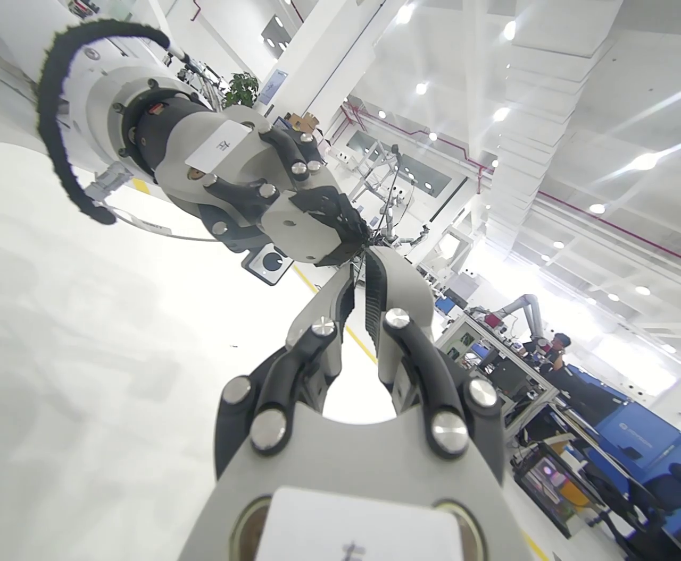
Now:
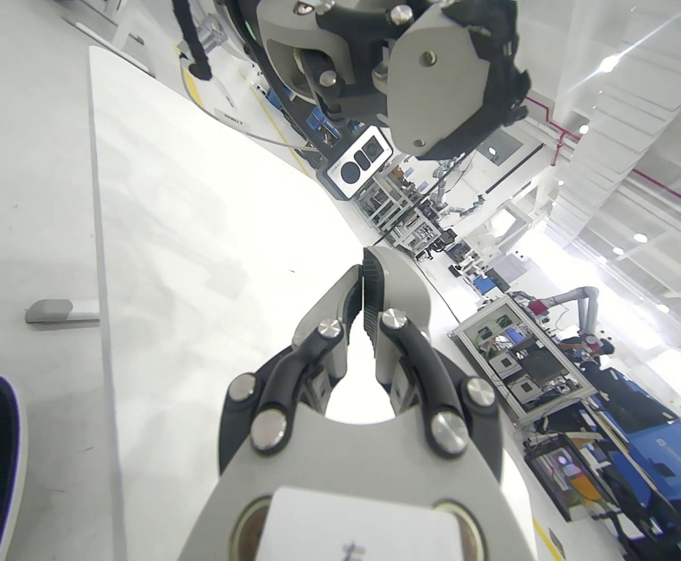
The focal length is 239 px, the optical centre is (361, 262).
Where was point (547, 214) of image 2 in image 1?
[483, 234]
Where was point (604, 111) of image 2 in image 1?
[506, 149]
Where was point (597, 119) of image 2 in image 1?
[503, 155]
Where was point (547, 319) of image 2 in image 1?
[504, 328]
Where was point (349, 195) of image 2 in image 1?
[274, 281]
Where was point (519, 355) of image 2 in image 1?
[487, 369]
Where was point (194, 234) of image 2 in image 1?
[113, 334]
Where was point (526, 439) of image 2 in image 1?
[512, 457]
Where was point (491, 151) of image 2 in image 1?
[427, 185]
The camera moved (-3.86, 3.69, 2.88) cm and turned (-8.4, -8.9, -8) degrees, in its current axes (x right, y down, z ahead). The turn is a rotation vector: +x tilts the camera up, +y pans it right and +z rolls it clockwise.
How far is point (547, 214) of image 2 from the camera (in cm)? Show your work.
Match in image 1: (483, 234)
Lens distortion: small
Without the rotation = (483, 234) rotated by (8.4, 8.9, 8) degrees = (544, 215)
Shift in x = 544 − 547 = -3 px, too small to triangulate
Depth by eye ≈ 591.6 cm
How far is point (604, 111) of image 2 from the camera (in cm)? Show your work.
Match in image 1: (506, 149)
Lens distortion: small
Without the rotation = (506, 149) rotated by (8.4, 8.9, 8) degrees = (600, 114)
Shift in x = 600 − 604 = -4 px, too small to triangulate
Depth by eye ≈ 392.3 cm
